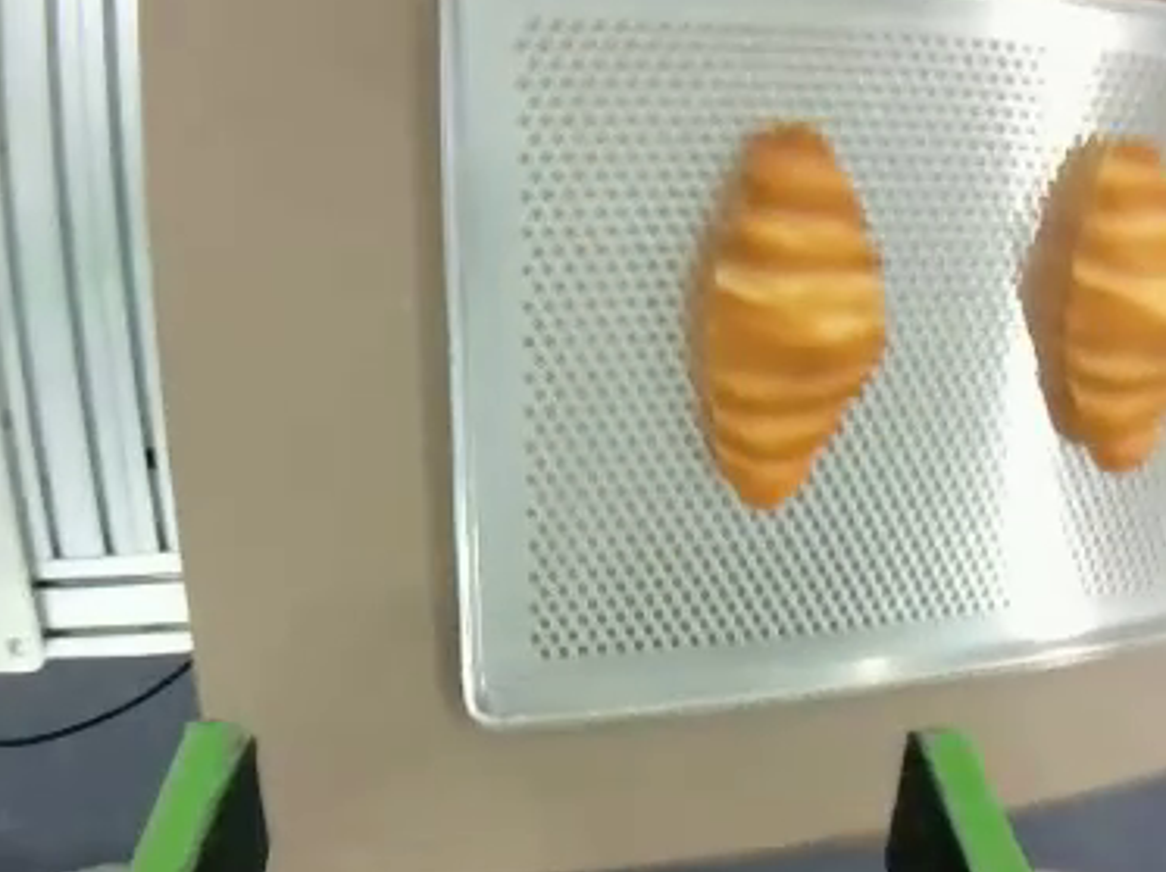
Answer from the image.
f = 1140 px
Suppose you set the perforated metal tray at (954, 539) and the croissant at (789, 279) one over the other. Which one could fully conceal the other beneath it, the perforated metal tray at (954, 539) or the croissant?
The perforated metal tray
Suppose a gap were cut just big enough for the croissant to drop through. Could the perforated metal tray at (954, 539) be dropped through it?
No
